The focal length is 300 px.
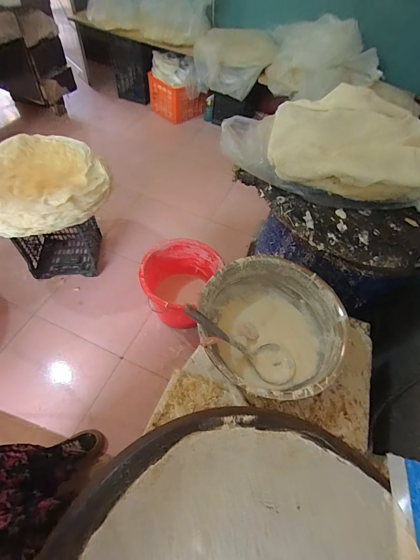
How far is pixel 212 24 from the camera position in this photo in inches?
83.33

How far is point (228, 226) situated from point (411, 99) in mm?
1395

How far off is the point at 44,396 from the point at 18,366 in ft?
0.64

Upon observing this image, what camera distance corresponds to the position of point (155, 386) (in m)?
1.32

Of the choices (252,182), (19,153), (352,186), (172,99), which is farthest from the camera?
(172,99)

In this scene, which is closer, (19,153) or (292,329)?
(292,329)

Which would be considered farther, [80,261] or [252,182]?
[80,261]

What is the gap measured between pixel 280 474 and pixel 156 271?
4.080 feet

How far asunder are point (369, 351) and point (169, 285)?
1009 millimetres

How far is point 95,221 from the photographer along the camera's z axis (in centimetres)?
167.9

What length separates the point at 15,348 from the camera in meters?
1.40

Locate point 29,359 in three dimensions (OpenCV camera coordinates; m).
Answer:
(-0.847, 0.373, 1.386)

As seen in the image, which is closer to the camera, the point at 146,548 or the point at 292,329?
the point at 146,548

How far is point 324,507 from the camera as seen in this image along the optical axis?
1.324ft

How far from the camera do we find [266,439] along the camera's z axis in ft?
1.46

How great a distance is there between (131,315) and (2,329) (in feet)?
2.03

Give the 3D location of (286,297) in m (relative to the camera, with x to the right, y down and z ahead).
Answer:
(0.232, 0.054, 0.898)

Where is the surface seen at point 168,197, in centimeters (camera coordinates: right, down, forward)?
(-28.9, -57.6, 205.2)

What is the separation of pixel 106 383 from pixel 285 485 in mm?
1104

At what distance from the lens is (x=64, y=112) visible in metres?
2.32

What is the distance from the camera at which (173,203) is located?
80.17 inches

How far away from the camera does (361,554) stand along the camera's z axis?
1.241ft

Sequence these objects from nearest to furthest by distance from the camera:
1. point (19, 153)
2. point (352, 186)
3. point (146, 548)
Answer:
point (146, 548) < point (352, 186) < point (19, 153)
